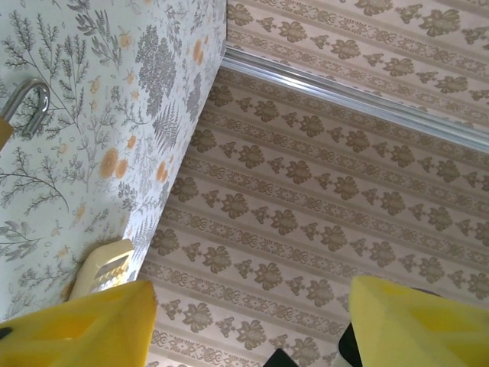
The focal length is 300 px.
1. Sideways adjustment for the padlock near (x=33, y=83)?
Left by 14.6cm
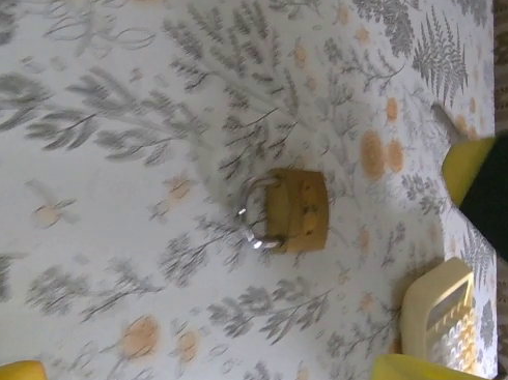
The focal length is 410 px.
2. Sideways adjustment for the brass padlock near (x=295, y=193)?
Right by 4.9cm
